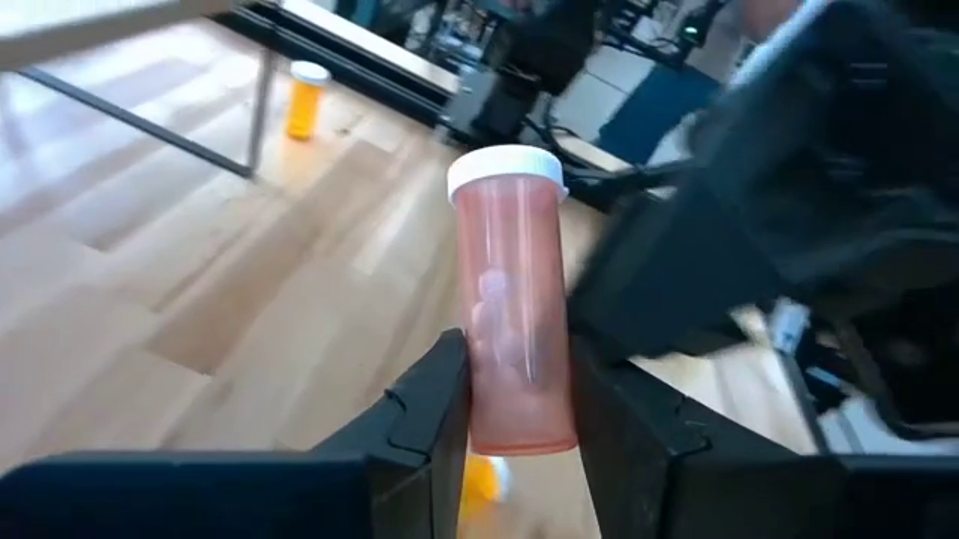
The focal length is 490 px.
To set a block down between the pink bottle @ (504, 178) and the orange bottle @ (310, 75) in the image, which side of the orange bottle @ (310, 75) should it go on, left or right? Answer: right
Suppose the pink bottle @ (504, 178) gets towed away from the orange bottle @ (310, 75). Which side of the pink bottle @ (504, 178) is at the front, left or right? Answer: right
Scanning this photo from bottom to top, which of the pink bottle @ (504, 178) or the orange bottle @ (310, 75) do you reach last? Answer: the orange bottle
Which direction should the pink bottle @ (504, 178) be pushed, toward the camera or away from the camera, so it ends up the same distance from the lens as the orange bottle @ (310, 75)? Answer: away from the camera
